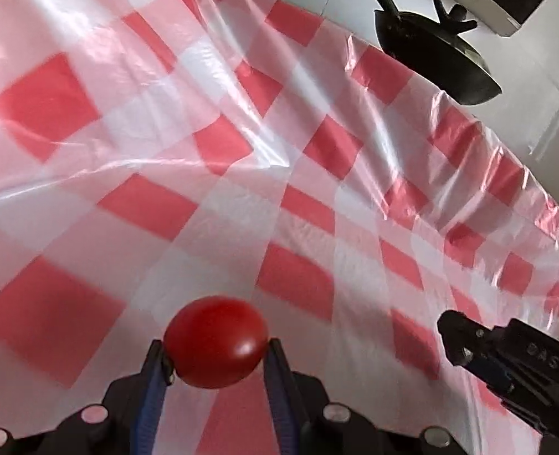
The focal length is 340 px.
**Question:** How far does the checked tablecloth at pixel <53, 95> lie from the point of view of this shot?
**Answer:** Close to 160 millimeters.

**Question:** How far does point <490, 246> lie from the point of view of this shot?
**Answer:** Close to 414 millimeters.

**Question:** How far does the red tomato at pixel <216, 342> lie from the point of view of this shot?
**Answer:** Close to 108 millimeters.

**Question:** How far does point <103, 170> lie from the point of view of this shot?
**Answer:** Close to 219 millimeters.

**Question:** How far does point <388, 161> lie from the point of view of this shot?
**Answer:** Close to 389 millimeters.

